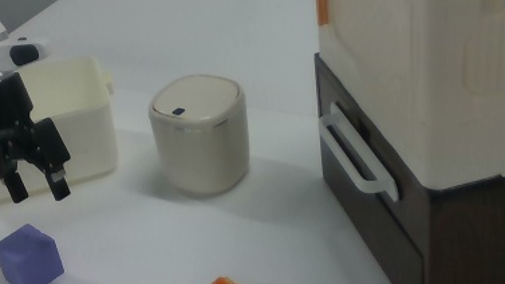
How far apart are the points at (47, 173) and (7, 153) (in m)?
0.07
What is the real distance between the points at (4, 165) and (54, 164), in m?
0.11
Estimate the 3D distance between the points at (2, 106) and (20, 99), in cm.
2.7
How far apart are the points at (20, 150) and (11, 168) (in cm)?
8.2
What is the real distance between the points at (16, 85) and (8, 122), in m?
0.05
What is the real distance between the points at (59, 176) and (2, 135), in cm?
9.2
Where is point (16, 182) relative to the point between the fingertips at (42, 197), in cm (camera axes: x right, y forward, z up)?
-3.9, 2.4, 1.8
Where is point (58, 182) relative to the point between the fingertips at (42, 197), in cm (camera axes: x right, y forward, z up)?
3.0, -4.8, 2.1
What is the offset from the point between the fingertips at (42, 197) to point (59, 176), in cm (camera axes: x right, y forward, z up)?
3.1, -4.3, 3.0
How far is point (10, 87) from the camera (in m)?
0.99
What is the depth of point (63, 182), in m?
1.02
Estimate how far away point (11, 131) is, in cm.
101.3
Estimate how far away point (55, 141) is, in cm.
99.4
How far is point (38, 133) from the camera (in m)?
0.98
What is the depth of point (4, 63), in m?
0.97
